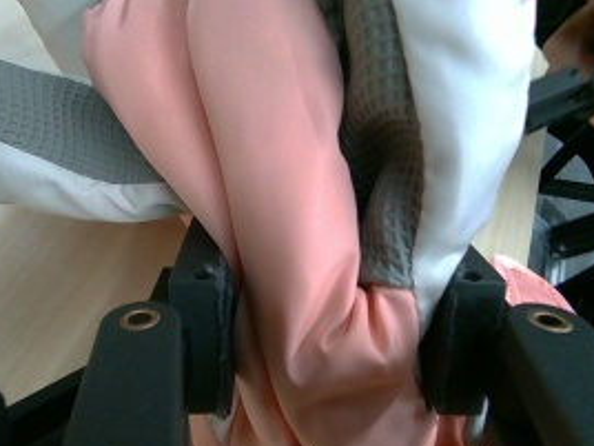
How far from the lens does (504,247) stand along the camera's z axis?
0.280m

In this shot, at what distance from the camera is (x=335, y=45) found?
74mm

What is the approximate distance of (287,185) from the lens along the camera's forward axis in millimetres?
71

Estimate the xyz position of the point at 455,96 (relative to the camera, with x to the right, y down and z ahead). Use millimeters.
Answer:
(21, -17, 64)

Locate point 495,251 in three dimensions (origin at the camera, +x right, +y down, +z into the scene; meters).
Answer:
(0.111, 0.016, 0.275)

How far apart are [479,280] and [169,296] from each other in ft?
0.160

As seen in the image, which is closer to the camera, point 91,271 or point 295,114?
point 295,114

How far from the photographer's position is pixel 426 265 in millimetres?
75

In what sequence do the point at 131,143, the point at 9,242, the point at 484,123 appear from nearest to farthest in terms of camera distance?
the point at 484,123 → the point at 131,143 → the point at 9,242

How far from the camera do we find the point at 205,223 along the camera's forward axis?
0.081 meters

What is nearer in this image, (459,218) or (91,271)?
(459,218)

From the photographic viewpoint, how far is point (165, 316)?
0.070 metres

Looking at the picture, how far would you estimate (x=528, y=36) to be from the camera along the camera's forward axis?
65 mm

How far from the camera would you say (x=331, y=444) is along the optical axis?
0.080 meters

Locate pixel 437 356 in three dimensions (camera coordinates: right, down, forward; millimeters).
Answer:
(22, 21, 79)

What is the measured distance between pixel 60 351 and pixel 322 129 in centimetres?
11.4

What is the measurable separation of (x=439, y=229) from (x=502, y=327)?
1.8cm

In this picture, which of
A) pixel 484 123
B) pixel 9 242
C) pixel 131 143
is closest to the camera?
pixel 484 123

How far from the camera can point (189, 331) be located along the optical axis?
0.075 m

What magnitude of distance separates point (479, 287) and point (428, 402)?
0.022 metres
